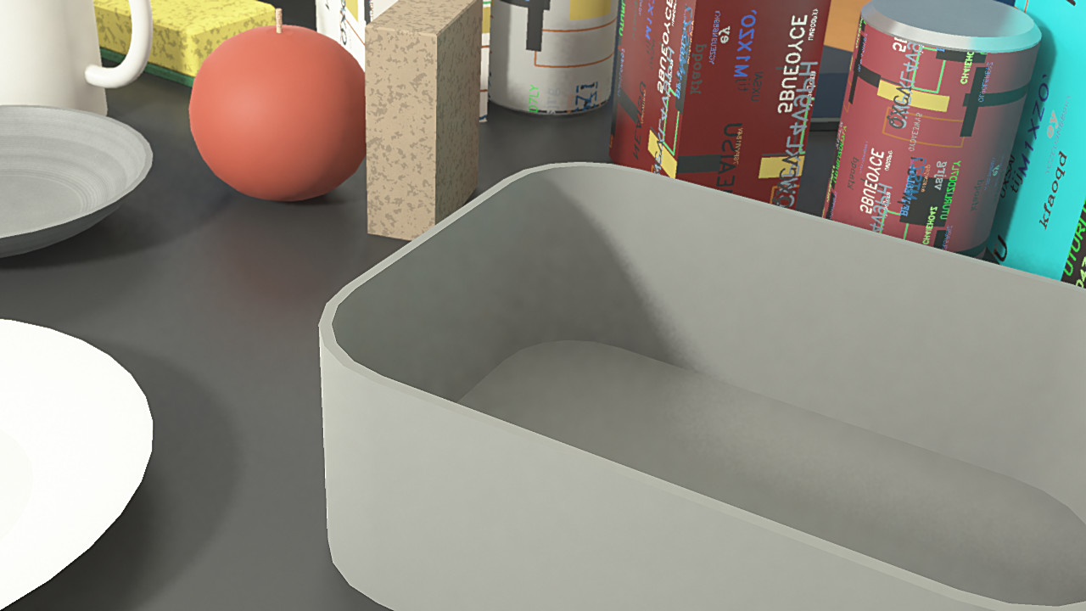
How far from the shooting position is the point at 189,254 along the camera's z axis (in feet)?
1.740

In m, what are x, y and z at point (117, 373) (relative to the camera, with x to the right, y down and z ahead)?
(-0.143, 0.023, 0.416)

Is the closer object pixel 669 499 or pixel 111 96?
pixel 669 499

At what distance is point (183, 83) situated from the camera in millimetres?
699

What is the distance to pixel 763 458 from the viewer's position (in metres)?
0.422

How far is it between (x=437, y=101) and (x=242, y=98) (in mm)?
86

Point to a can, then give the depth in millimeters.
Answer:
(931, 120), 507 millimeters

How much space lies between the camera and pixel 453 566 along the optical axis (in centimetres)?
33.4

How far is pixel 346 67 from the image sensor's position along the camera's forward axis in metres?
0.551

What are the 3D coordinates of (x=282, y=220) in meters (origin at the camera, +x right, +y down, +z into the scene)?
(-0.119, -0.039, 0.563)

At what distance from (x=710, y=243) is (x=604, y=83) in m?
0.274

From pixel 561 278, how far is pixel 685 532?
0.190 metres

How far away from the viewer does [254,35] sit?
54.9 centimetres

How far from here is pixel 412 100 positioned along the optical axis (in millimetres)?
518

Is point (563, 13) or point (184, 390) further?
point (563, 13)

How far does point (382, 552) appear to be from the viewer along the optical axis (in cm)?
34.6

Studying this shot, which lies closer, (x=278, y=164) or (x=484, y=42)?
(x=278, y=164)

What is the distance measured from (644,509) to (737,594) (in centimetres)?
2.9
